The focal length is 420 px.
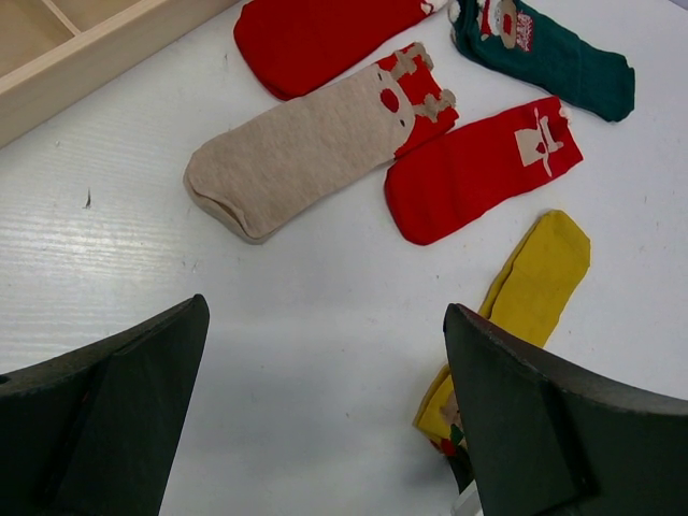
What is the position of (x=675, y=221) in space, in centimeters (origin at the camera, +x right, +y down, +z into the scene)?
(43.1, -5.0, 53.7)

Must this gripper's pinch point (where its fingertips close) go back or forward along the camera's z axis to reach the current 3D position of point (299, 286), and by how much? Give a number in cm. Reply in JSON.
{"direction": "forward", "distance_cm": 17.7}

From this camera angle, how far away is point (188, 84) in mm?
305

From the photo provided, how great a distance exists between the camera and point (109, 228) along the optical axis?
0.28 m

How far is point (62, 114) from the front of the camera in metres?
0.27

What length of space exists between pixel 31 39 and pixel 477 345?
1.052 ft

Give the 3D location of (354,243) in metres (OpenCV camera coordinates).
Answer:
(0.010, -0.014, 0.348)

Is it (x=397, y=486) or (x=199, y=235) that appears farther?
(x=397, y=486)

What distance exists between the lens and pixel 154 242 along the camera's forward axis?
28.7 centimetres

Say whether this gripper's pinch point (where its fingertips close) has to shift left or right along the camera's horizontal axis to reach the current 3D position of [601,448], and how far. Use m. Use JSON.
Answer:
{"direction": "right", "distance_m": 0.043}

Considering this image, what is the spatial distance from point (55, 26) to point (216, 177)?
0.437 feet

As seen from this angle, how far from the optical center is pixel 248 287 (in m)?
0.31

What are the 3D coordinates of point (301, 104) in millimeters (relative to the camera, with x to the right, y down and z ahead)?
(-32, -121, 326)

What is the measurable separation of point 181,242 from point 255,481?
0.585 feet

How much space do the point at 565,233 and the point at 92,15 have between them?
0.45 m

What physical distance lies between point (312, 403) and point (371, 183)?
18.5 cm

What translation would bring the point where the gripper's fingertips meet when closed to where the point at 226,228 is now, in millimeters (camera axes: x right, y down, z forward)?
(-79, -41, 158)

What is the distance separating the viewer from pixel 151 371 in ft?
0.35

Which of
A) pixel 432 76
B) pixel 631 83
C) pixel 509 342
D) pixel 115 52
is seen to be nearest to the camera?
pixel 509 342

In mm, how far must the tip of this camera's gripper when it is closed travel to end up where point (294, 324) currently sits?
178

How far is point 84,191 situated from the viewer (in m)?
0.27

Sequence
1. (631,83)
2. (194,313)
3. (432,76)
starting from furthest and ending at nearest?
1. (631,83)
2. (432,76)
3. (194,313)

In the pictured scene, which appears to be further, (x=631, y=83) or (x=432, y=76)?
(x=631, y=83)

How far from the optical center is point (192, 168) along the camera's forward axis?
11.48 inches

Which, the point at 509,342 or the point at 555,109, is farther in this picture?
the point at 555,109

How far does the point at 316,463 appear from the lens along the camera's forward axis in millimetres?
319

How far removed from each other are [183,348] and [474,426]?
0.288 feet
